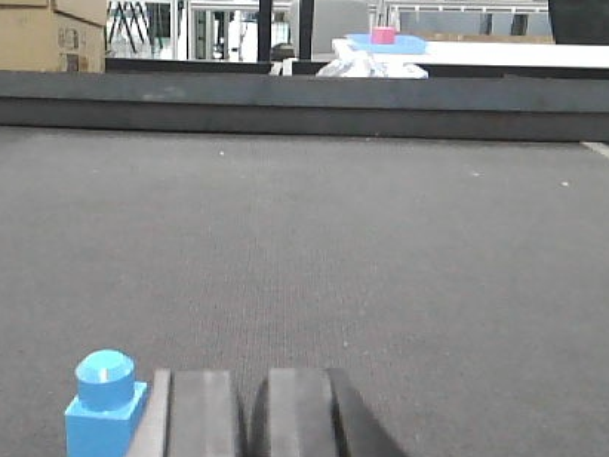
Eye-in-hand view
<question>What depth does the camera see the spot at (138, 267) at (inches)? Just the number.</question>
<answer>22.7</answer>
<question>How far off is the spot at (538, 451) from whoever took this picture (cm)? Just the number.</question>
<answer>38.1</answer>
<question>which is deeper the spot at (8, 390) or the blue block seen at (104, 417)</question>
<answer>spot at (8, 390)</answer>
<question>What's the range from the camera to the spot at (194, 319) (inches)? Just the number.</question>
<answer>19.6</answer>
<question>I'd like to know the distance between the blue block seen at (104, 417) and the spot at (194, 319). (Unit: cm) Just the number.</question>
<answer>17.3</answer>
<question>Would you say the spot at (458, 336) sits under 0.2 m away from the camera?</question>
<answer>no</answer>
